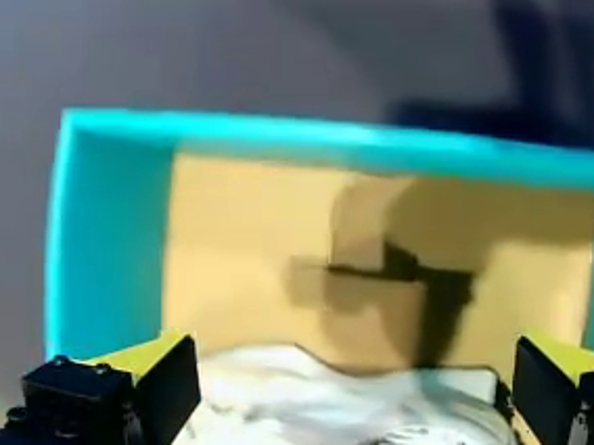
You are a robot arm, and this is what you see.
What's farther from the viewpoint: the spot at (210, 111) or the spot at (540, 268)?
The spot at (210, 111).
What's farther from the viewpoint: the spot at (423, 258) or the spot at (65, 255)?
The spot at (423, 258).
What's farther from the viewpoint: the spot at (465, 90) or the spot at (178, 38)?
The spot at (178, 38).
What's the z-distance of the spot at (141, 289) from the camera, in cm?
It's roughly 34.2 centimetres from the lens.
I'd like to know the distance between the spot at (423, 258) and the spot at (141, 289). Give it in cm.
About 22.4 centimetres.
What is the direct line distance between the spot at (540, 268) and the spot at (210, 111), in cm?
I'd say 29.9 centimetres.
